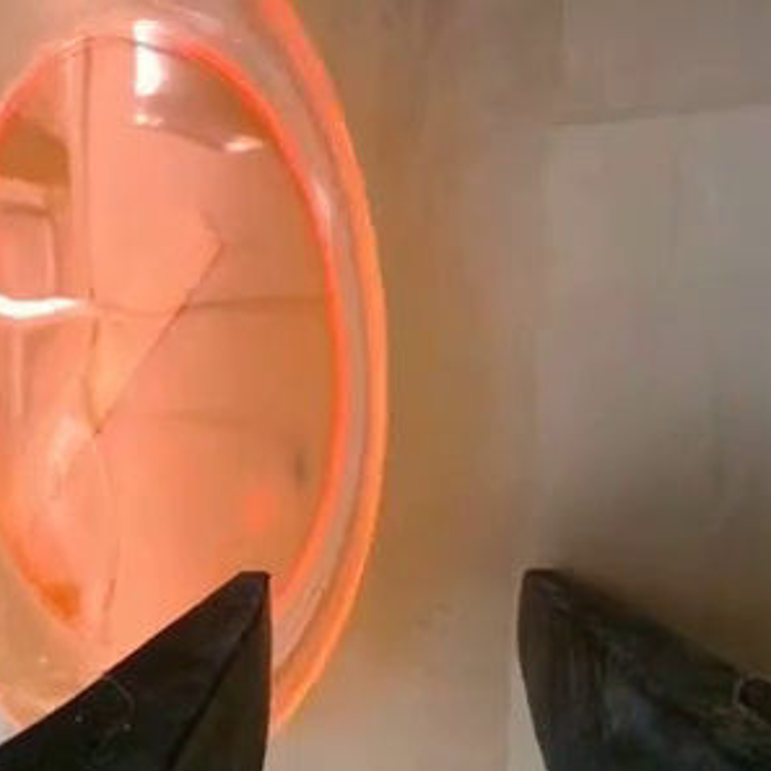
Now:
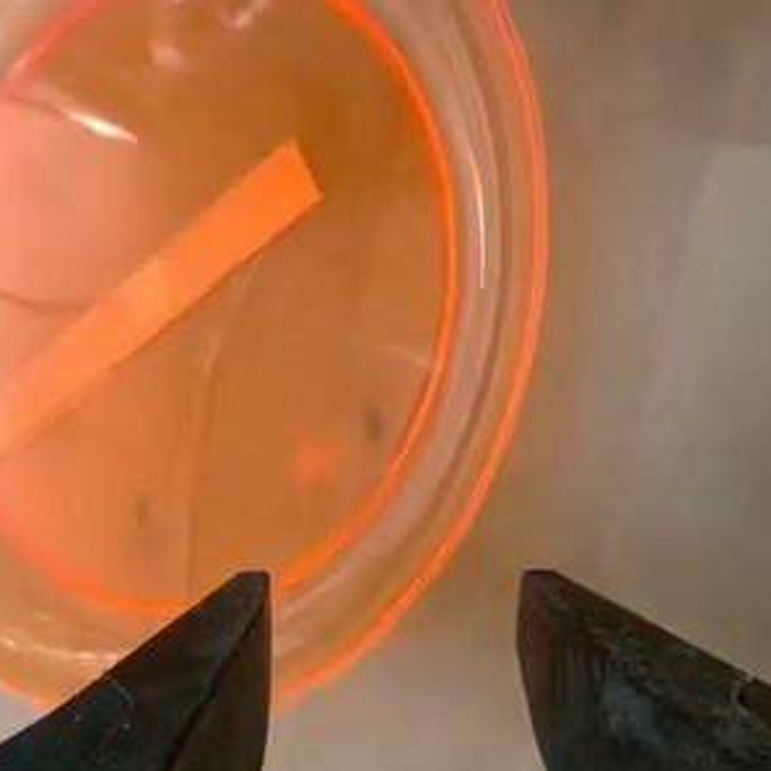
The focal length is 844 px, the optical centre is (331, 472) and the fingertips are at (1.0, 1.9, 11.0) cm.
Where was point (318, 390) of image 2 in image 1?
[248, 442]
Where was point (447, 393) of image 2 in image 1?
[353, 433]
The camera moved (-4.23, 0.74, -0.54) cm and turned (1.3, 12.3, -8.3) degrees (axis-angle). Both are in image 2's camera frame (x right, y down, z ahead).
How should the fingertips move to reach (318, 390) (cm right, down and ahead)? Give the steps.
In image 1: (248, 442)
Lens distortion: small
Corrected for the turn = (248, 442) rotated by (-1.3, -12.3, 8.3) degrees = (63, 435)
Disparity in x = 63 - 318 = -255 px
Pixels from centre = 63 - 331 = -268 px
Depth = (focal length × move right - pixels from centre × move ahead) / disparity = (844 × (-4.23) - (-268) × (-0.54)) / (-255) = (-3570.12 - 144.72) / (-255) = -3714.84 / (-255) = 14.6 cm
Right of the camera = (x - centre x) × depth / focal length = (318 - 331) × 14.6 / 844 = -0.2 cm
Down from the camera = (y - centre y) × depth / focal length = (390 - 472) × 14.6 / 844 = -1.4 cm
Offset = (right, down, depth) - fingertips = (-0.2, -1.4, 14.6) - (1.0, 1.9, 11.0) = (-1.2, -3.3, 3.6) cm
Is that point where the fingertips would close? no
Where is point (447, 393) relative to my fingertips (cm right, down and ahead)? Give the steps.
In image 1: (353, 433)
Lens distortion: small
Corrected for the turn = (353, 433) rotated by (-1.3, -12.3, 8.3) degrees = (175, 442)
Disparity in x = 175 - 447 = -272 px
Pixels from centre = 175 - 331 = -156 px
Depth = (focal length × move right - pixels from centre × move ahead) / disparity = (844 × (-4.23) - (-156) × (-0.54)) / (-272) = (-3570.12 - 84.24) / (-272) = -3654.36 / (-272) = 13.4 cm
Right of the camera = (x - centre x) × depth / focal length = (447 - 331) × 13.4 / 844 = 1.8 cm
Down from the camera = (y - centre y) × depth / focal length = (393 - 472) × 13.4 / 844 = -1.3 cm
Offset = (right, down, depth) - fingertips = (1.8, -1.3, 13.4) - (1.0, 1.9, 11.0) = (0.8, -3.2, 2.4) cm
Is that point where the fingertips would close? no
